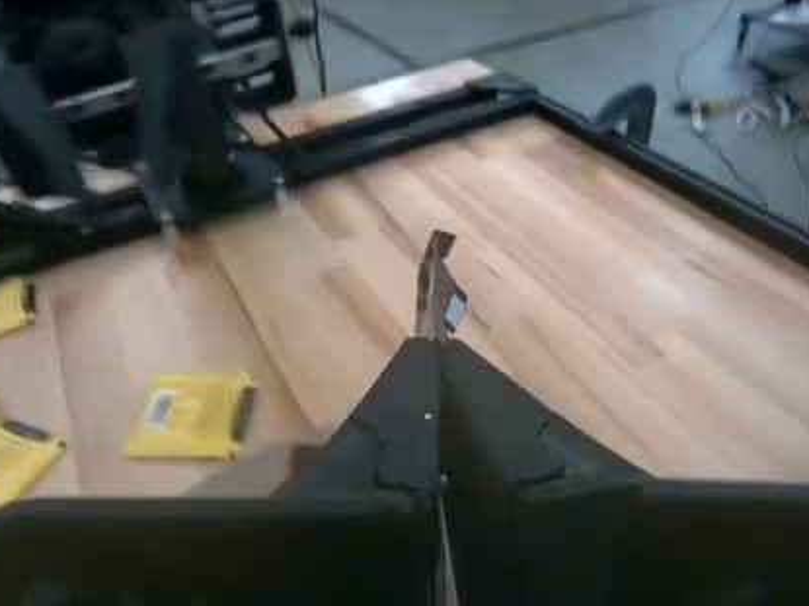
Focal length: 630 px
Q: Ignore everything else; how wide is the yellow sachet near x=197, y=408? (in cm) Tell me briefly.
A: Approximately 7.2 cm.
